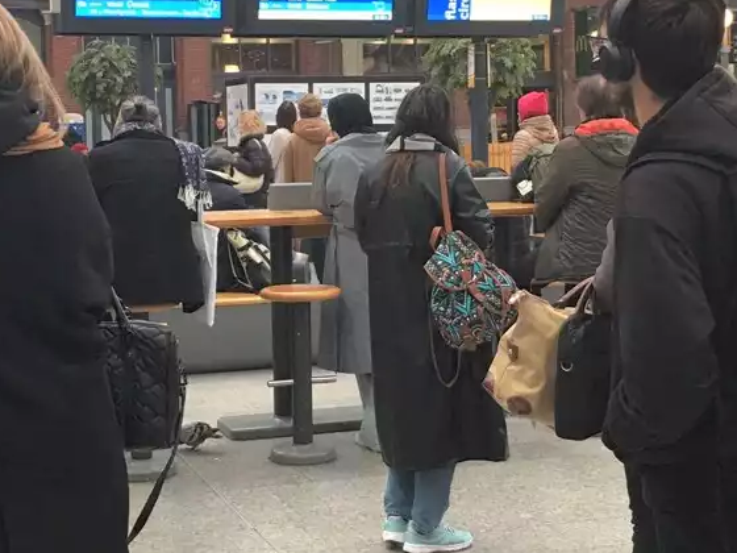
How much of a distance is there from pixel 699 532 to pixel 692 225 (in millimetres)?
549

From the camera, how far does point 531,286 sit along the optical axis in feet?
21.3

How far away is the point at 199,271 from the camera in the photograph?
19.5 ft

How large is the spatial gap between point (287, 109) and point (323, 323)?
5.66 meters

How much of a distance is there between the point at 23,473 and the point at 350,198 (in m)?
3.68

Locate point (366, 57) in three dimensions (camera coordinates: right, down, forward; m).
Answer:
(-0.04, -4.83, 28.02)

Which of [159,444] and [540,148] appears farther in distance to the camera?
[540,148]

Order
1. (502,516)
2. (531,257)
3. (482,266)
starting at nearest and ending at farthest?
(482,266), (502,516), (531,257)

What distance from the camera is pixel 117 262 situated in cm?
572

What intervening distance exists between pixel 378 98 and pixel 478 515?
1146cm

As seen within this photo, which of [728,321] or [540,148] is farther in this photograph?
[540,148]

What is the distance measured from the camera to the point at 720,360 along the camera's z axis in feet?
7.44

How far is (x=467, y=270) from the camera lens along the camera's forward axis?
4336 mm

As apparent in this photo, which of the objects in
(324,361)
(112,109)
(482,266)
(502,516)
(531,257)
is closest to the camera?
(482,266)

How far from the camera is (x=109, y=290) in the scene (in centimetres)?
243

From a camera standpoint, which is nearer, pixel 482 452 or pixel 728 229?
pixel 728 229

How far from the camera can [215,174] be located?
350 inches

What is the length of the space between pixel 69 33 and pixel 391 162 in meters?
4.43

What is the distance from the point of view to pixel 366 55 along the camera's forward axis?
28.0 metres

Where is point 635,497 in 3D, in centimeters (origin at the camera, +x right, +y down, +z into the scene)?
(71, 58, 351)

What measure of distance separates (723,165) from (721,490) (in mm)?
569

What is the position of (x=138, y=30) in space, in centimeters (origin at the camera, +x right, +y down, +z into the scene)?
(-157, -168, 866)

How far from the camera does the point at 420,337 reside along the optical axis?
4.62m
